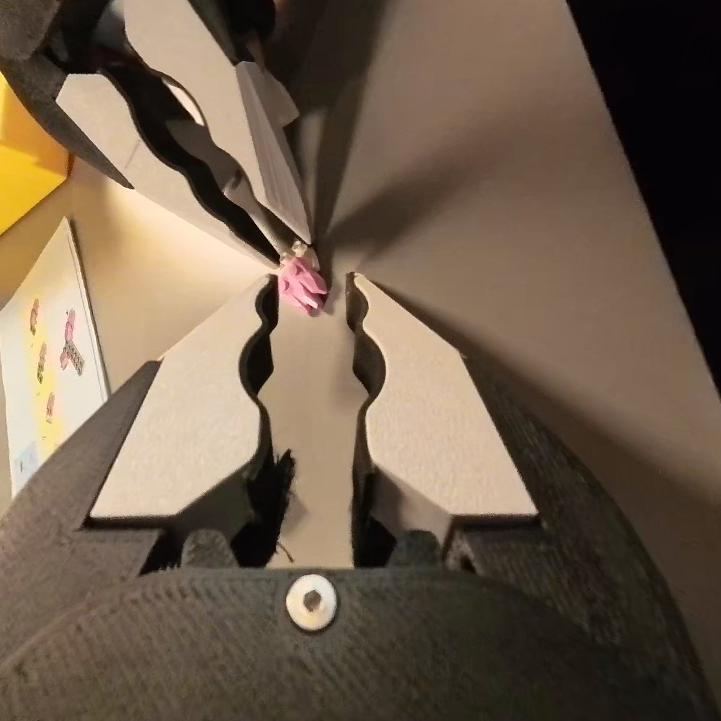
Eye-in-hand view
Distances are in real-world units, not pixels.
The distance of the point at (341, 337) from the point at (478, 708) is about 12 centimetres.
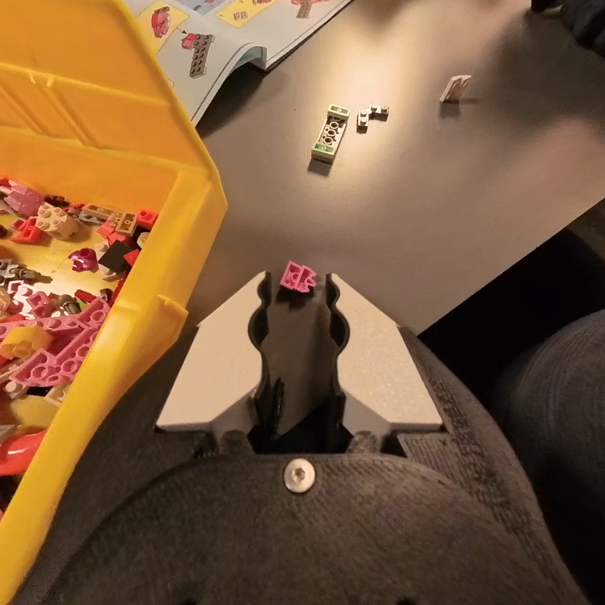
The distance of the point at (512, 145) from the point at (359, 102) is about 12 centimetres.
